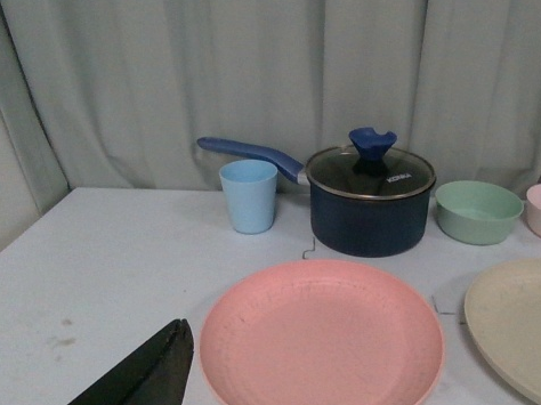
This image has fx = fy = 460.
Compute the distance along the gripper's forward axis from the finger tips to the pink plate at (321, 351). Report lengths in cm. 24.2 centimeters
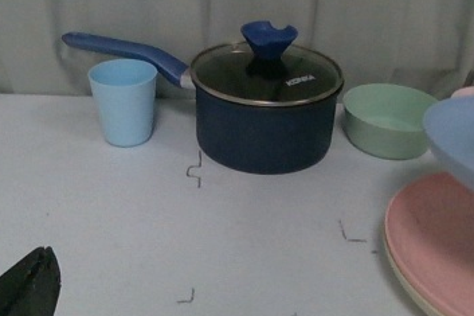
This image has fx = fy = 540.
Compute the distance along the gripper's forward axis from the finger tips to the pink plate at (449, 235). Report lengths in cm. 29.6 centimeters
